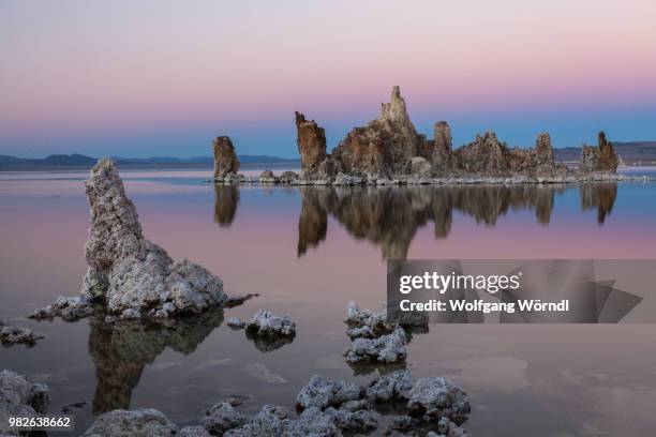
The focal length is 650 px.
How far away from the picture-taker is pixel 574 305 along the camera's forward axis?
13.8m

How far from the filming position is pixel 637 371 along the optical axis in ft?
33.3

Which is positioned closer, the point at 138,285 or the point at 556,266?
the point at 138,285

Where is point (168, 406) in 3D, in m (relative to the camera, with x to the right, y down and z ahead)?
(-2.19, 2.58, 8.88)

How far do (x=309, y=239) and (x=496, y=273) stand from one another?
34.1ft

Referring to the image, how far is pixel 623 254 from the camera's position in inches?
893

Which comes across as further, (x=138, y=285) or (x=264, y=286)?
(x=264, y=286)

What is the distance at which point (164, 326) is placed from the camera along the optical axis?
43.2 ft

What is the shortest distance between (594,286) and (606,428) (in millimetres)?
8448

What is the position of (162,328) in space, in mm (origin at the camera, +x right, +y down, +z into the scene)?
(-3343, 2218, 13039)

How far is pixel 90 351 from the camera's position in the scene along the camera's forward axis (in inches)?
455

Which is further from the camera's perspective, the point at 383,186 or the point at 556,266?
the point at 383,186

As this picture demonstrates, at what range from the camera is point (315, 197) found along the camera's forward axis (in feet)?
193

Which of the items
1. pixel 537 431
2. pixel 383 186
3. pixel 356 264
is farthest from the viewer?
pixel 383 186

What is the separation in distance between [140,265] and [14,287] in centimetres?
456

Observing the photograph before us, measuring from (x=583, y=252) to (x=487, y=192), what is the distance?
1627 inches

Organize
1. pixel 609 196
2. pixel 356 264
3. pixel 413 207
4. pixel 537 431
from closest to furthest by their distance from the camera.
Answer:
1. pixel 537 431
2. pixel 356 264
3. pixel 413 207
4. pixel 609 196

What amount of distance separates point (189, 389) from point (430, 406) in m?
3.58

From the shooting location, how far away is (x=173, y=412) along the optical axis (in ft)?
28.4

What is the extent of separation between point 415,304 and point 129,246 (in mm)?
7033

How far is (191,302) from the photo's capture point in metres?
14.1

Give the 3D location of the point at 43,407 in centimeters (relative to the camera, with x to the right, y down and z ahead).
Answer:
(-382, 254, 866)

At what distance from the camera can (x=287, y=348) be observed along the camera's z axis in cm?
1171
